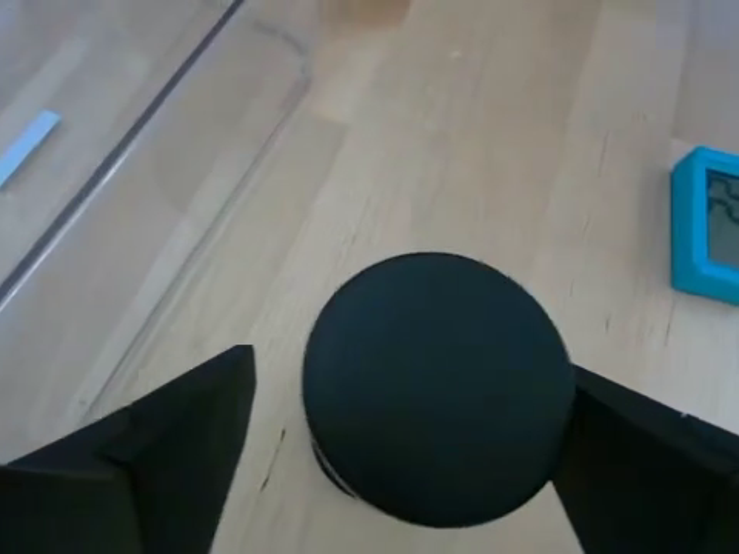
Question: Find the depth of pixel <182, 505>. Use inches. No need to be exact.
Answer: About 3 in from the camera.

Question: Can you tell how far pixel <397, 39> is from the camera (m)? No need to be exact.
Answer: Its depth is about 0.25 m.

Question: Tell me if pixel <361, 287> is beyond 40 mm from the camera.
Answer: Yes.

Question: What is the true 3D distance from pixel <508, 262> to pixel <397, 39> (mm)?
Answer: ~127 mm

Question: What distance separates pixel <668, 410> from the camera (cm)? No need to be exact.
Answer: Pixel <668, 410> sits about 8 cm away.

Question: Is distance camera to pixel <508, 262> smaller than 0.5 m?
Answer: Yes.

